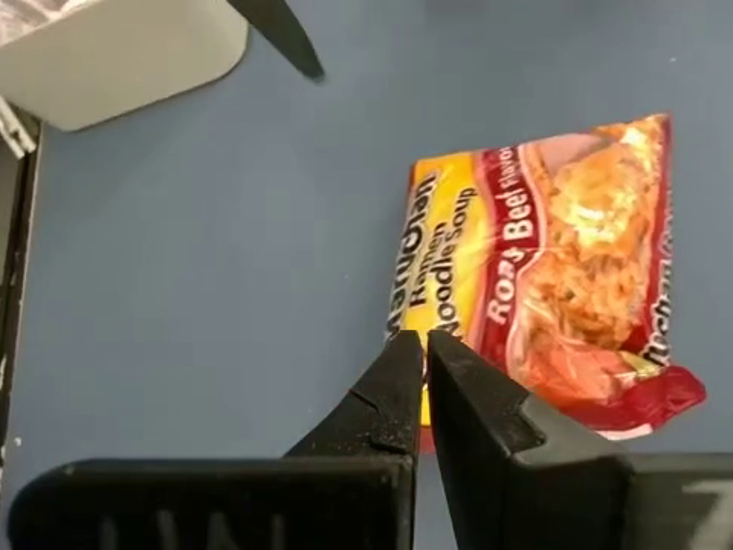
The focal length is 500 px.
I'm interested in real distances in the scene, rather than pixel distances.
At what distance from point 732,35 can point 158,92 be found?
342 millimetres

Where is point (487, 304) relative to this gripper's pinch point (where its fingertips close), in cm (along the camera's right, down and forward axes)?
(2.6, -0.8, 5.5)

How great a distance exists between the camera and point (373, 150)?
0.879 feet

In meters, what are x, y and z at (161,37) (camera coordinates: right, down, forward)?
(-0.128, -0.148, 0.311)

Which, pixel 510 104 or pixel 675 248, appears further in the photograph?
pixel 510 104

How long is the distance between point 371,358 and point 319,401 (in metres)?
0.030

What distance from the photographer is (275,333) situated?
0.811 feet

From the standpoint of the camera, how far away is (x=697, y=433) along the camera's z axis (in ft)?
0.539

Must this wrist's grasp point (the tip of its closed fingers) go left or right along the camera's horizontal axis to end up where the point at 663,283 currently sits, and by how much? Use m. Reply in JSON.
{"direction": "right", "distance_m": 0.084}

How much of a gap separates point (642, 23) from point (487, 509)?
0.256m

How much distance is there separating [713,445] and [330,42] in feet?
0.967

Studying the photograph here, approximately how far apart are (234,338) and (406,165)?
0.125 m

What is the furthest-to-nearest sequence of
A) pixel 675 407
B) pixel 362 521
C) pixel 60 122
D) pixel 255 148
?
pixel 60 122, pixel 255 148, pixel 675 407, pixel 362 521

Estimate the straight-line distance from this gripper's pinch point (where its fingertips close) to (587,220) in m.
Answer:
0.084

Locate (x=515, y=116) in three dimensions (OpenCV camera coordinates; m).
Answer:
(0.073, -0.078, 0.241)

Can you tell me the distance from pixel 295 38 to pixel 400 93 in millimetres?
146

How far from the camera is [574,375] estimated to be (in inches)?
5.94

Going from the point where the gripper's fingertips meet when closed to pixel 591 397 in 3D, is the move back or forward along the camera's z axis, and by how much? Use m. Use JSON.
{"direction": "forward", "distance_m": 0.040}

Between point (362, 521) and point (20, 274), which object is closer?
point (362, 521)

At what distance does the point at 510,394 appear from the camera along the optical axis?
0.074 meters

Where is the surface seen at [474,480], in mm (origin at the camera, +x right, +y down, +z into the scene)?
(15, 29, 70)

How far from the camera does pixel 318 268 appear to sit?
0.252 meters

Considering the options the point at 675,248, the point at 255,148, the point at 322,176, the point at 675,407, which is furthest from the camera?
the point at 255,148

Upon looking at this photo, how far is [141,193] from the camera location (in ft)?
1.090

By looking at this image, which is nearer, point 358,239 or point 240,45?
point 358,239

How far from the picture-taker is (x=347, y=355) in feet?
0.746

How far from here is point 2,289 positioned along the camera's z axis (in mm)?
349
